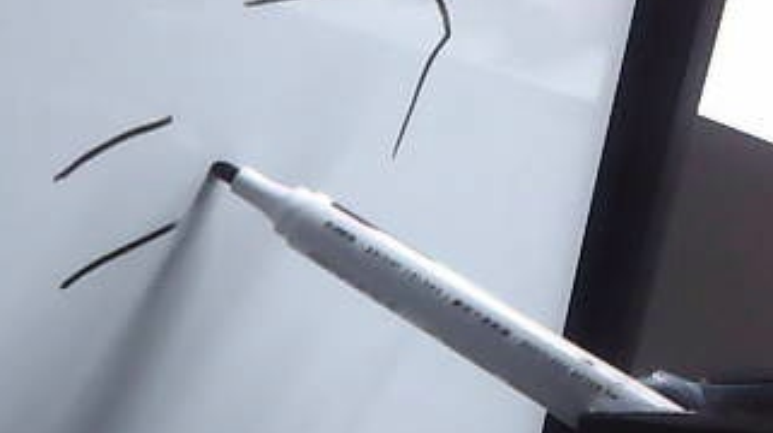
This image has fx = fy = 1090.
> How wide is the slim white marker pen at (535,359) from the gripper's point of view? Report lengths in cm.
1.4 cm
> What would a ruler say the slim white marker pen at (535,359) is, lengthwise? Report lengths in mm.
109 mm
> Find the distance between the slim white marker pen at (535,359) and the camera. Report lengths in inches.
9.2 in
